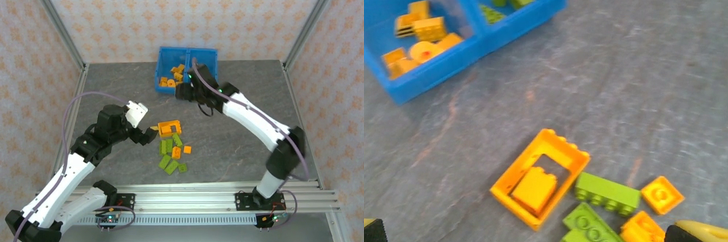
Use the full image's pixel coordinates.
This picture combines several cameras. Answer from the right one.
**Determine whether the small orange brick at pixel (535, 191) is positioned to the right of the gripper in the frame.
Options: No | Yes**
Yes

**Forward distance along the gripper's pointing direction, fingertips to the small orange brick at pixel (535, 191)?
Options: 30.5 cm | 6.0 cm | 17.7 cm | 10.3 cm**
17.7 cm

